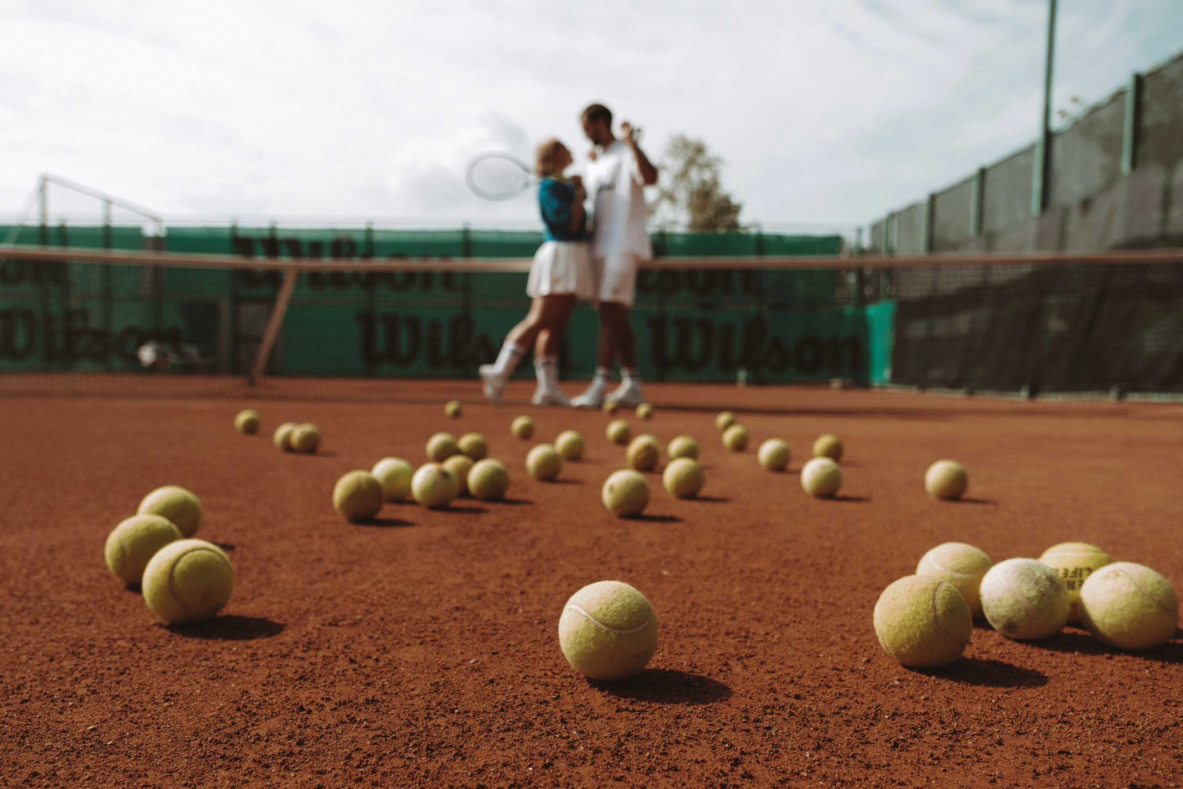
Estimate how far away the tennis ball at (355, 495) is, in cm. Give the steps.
Edges: (358, 469), (358, 520)
Physical span ≈ 6.6 cm
Span in the image = 520 - 469 = 51 px
Focal length ≈ 790 px
Depth = focal length * physical span / span in the image = 790 * 6.6 / 51 = 102.2 cm
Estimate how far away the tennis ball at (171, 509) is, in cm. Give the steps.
Edges: (145, 496), (200, 524)
Physical span ≈ 7.4 cm
Span in the image = sqrt((200 - 145)^2 + (524 - 496)^2) = 62 px
Depth = focal length * physical span / span in the image = 790 * 7.4 / 62 = 94.3 cm
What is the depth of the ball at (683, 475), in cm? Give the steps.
Edges: (662, 477), (704, 477)
Physical span ≈ 6.9 cm
Span in the image = 704 - 662 = 42 px
Depth = focal length * physical span / span in the image = 790 * 6.9 / 42 = 129.8 cm
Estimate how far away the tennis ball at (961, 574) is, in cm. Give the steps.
Edges: (918, 563), (981, 611)
Physical span ≈ 7.1 cm
Span in the image = sqrt((981 - 918)^2 + (611 - 563)^2) = 79 px
Depth = focal length * physical span / span in the image = 790 * 7.1 / 79 = 71.0 cm
